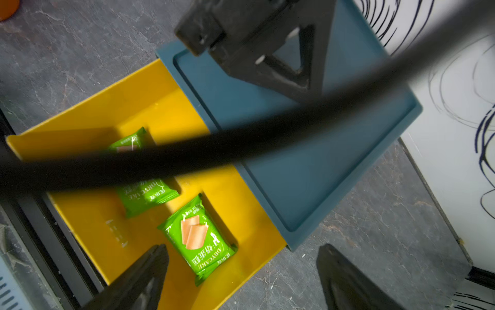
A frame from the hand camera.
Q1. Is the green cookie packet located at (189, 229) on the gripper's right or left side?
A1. Going by the photo, left.

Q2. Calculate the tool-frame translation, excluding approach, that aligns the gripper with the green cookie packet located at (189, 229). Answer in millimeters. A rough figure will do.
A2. It's 56 millimeters to the left and 58 millimeters down.

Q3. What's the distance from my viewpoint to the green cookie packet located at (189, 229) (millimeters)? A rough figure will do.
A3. I'd say 180 millimeters.

